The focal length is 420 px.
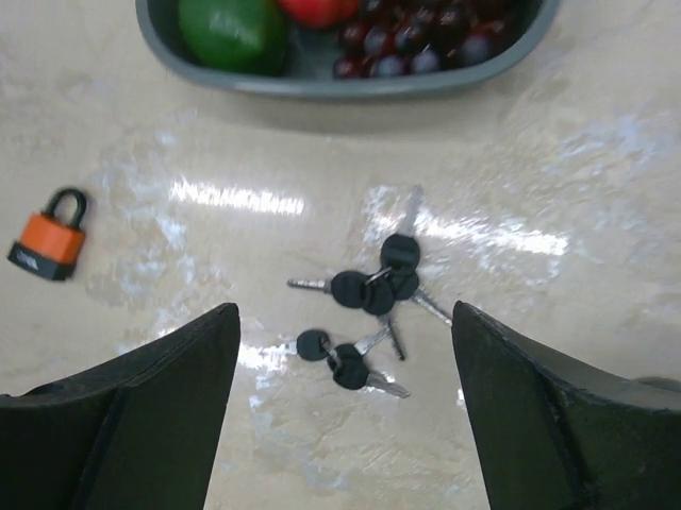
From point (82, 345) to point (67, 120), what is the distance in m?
0.184

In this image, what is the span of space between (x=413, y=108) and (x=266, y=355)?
20.5 centimetres

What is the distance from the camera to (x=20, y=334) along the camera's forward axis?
34.3 centimetres

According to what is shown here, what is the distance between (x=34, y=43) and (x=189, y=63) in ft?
0.630

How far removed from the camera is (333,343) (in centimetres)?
29.8

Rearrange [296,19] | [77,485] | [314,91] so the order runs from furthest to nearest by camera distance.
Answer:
1. [296,19]
2. [314,91]
3. [77,485]

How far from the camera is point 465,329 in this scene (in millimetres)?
131

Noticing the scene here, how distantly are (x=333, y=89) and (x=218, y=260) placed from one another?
0.502 ft

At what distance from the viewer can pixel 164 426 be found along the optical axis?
0.287ft

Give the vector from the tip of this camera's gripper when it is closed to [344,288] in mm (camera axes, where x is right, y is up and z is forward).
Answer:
(-2, 0, 136)

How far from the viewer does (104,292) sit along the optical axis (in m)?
0.330

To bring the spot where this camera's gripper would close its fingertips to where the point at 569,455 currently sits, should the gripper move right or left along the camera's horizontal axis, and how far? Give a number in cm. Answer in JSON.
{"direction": "right", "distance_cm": 3.8}

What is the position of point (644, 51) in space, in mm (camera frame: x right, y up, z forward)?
(191, 136, 267)

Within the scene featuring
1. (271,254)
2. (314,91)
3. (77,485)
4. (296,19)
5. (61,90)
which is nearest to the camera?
(77,485)

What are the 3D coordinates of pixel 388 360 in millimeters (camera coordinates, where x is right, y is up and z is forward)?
(28, -69, 291)

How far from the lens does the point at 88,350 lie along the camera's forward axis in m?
0.331

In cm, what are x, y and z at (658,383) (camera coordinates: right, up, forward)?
(19.3, -7.6, 25.8)

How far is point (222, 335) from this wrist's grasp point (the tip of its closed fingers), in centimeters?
4.4

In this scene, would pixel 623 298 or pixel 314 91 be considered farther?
pixel 623 298

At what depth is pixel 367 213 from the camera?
0.970 feet

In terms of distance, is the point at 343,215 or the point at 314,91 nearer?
the point at 314,91

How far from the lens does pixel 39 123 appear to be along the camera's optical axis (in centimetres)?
34.4

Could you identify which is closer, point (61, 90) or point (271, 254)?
point (271, 254)

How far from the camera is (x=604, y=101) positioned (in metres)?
0.270

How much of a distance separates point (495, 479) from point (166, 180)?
305 mm

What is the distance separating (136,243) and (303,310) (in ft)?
0.474

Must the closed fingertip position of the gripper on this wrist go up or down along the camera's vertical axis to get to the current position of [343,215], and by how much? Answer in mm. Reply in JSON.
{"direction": "up", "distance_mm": 51}
